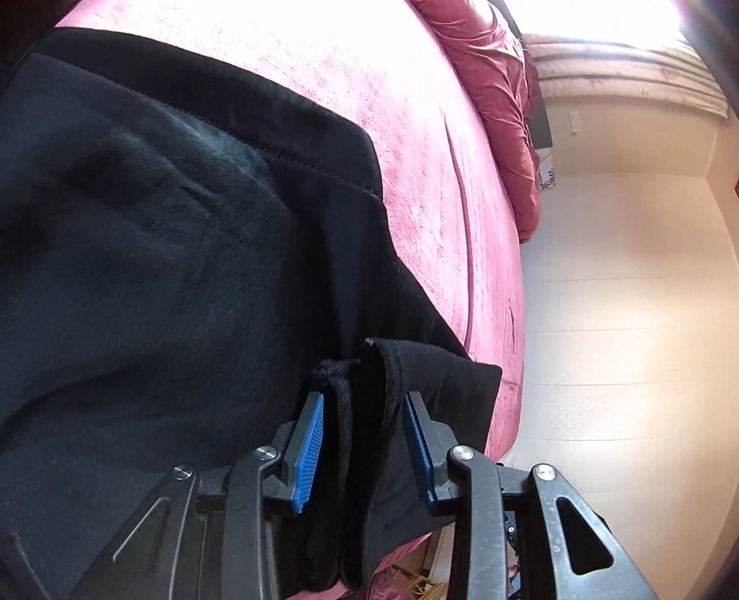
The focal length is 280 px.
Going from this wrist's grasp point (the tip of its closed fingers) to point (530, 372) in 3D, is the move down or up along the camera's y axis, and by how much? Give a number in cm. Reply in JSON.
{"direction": "down", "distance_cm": 32.4}

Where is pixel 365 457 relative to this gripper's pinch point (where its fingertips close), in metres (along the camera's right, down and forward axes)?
(0.002, 0.034, 0.003)

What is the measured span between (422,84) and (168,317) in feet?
1.441

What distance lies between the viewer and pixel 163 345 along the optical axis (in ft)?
0.237

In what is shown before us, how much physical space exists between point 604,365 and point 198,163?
222.3 centimetres

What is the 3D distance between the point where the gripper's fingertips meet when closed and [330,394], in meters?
0.016

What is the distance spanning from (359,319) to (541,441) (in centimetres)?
210.5

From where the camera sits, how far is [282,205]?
111mm

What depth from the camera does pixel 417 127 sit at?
25.7 cm

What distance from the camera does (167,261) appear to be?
7.4cm

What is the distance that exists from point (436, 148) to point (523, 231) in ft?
4.450

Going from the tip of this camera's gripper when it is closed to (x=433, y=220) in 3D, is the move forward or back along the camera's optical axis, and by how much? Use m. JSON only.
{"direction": "forward", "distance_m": 0.132}

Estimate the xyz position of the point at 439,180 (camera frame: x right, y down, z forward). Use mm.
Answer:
(89, -164, 291)

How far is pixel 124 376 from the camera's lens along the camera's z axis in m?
0.061

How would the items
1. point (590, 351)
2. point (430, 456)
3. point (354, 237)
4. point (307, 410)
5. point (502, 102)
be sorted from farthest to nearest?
point (590, 351)
point (502, 102)
point (354, 237)
point (307, 410)
point (430, 456)

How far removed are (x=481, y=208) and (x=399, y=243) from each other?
37.9cm

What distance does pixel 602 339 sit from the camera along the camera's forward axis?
145.6 centimetres

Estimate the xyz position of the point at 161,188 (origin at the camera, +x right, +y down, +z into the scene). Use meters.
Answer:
(-0.067, -0.045, 0.069)

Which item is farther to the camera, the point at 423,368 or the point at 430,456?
the point at 423,368

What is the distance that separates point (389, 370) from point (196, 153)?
12.1 centimetres

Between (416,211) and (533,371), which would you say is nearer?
(416,211)

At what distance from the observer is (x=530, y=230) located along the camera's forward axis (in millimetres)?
1354

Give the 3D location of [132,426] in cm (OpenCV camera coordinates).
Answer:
(-7.2, 3.3, 6.3)

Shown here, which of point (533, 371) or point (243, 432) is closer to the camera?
point (243, 432)

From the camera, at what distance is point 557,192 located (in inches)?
73.17

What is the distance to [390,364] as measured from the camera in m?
0.127

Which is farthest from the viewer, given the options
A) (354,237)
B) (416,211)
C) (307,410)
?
(416,211)
